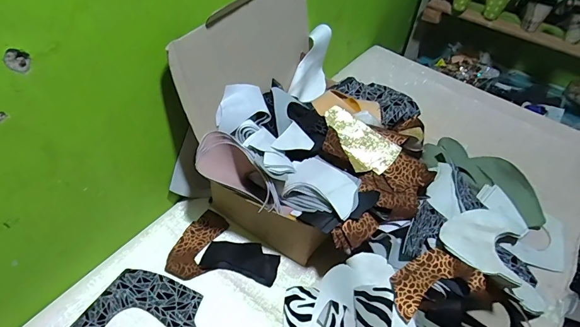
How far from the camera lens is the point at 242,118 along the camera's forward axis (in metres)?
0.559

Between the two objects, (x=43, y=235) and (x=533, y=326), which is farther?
(x=533, y=326)

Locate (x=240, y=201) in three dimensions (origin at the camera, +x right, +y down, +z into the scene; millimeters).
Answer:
(-74, 57, 536)

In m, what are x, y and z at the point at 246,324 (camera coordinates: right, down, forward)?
(-0.062, 0.228, 0.509)

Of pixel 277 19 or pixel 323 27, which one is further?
pixel 323 27

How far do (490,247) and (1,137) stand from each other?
25.56 inches

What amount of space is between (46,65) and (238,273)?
372mm

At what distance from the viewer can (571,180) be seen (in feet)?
2.307

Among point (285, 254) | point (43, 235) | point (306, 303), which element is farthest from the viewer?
point (285, 254)

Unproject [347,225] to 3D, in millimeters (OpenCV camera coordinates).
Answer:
(79, 85, 489)

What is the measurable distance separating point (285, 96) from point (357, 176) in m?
0.208

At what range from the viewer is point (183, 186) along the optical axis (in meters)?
0.612

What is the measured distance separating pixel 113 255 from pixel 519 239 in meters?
0.680

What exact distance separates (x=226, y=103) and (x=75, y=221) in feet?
0.867

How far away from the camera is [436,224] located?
22.53 inches

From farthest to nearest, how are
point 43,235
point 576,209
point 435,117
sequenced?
point 435,117 → point 576,209 → point 43,235

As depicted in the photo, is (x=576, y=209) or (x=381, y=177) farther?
(x=576, y=209)

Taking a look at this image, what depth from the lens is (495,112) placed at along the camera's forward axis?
85.4 cm

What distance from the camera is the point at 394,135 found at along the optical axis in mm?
548

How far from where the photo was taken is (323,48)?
688 millimetres

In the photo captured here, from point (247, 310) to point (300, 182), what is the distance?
0.662 ft

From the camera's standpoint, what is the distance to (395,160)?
1.791ft

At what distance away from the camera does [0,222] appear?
0.394 m
